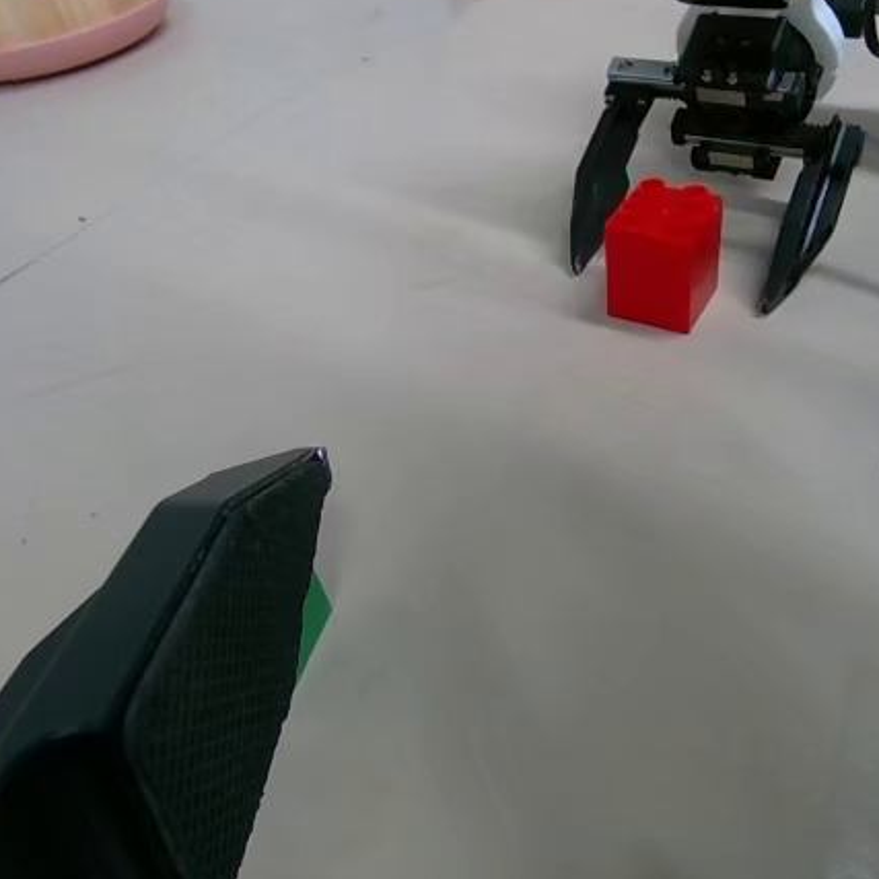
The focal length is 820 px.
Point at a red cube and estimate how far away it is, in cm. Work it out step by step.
Pixel: (665, 233)
Endpoints: (655, 326), (667, 186)
Size in the image = sqrt((667 - 655)^2 + (326 - 186)^2) = 141 px
Real size: about 4.7 cm
Depth = focal length * real size / size in the image = 820 * 4.7 / 141 = 27.3 cm
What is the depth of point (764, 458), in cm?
23.5
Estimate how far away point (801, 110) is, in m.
0.305
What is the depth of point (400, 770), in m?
0.176
